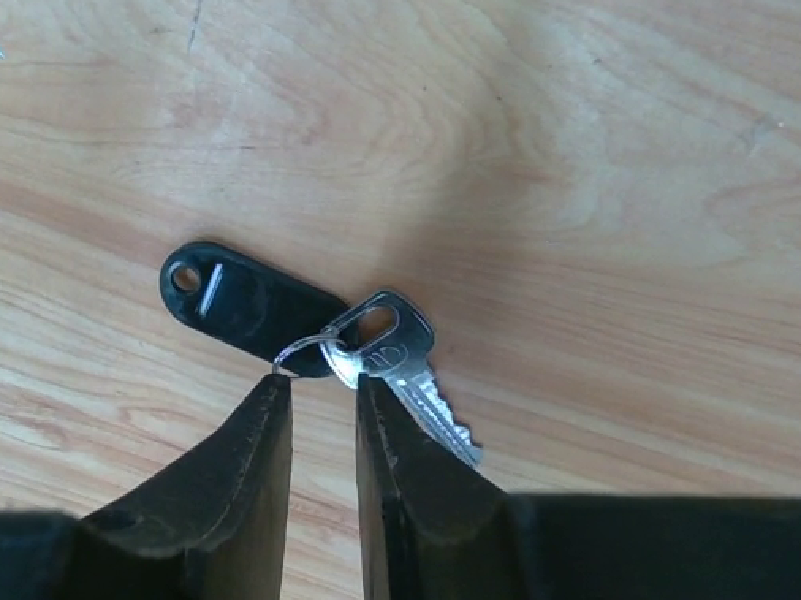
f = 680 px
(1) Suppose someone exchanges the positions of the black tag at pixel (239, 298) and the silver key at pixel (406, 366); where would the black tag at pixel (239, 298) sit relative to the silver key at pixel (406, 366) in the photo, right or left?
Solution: Right
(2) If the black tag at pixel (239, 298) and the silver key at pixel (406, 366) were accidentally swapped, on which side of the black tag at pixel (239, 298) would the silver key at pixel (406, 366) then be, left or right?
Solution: Left
